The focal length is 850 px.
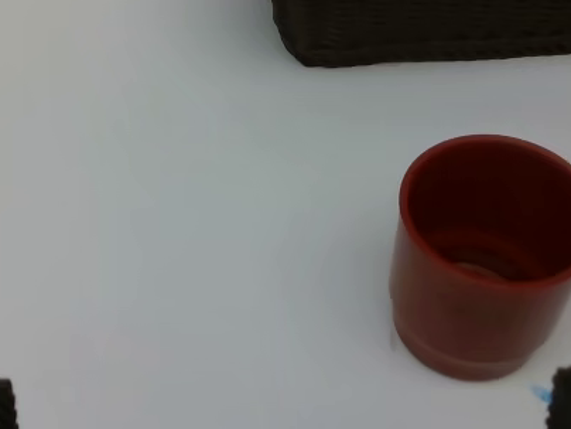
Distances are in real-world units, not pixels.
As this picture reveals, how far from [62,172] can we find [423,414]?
24.1cm

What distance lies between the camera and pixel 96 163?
0.50 m

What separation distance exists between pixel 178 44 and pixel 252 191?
13.6 cm

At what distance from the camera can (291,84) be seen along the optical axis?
21.56 inches

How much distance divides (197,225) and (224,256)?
0.03 metres

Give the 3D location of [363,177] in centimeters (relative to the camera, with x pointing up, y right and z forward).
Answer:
(2.2, 4.6, 50.2)

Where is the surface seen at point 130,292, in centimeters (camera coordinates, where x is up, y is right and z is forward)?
(-4.0, -8.0, 44.4)

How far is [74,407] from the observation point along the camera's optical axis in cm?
40.4

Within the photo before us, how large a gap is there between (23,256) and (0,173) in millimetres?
63

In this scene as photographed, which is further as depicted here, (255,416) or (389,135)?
(389,135)

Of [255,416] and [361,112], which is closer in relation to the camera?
[255,416]

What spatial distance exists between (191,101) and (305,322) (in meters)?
0.17

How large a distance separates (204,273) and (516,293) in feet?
0.56

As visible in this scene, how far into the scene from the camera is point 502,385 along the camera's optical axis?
0.42 meters

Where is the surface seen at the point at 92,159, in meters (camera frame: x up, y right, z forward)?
(0.032, -0.113, 0.500)

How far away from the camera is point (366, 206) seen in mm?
489

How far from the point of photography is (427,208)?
1.378ft

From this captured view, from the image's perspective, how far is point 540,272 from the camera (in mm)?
429

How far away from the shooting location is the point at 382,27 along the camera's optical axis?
529mm

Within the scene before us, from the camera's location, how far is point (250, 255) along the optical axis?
0.46m

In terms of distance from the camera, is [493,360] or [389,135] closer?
[493,360]
